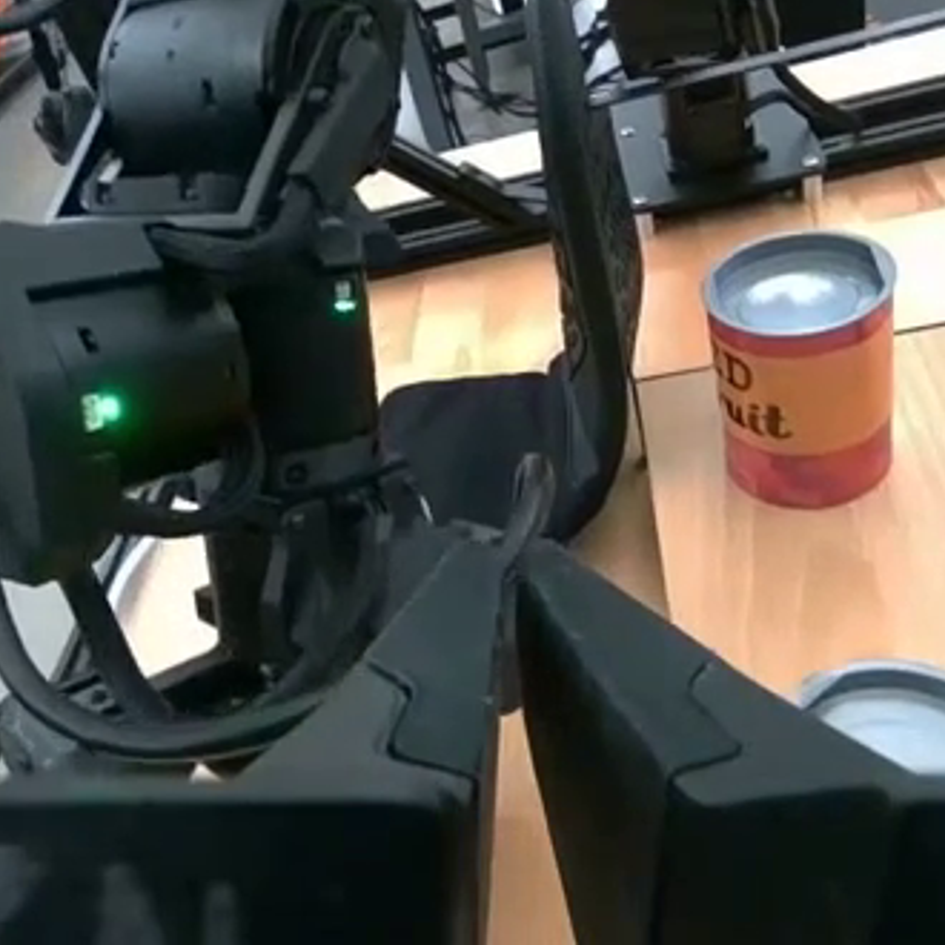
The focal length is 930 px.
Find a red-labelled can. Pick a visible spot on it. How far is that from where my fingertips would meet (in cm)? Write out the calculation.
Where the fingertips would meet: at (520, 586), depth ≈ 10.9 cm
Red-labelled can: at (797, 370), depth ≈ 31.4 cm
Ahead = object depth − fingertip depth = 31.4 − 10.9 = 20.5 cm
Right of the fingertips ≈ 11.5 cm
Down from the fingertips ≈ -3.8 cm
Distance = √(ahead² + right² + down²) = √(20.5² + 11.5² + (-3.8)²) = 23.8 cm
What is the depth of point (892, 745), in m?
0.23
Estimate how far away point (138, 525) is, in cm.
21.8
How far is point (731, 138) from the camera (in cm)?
60.3
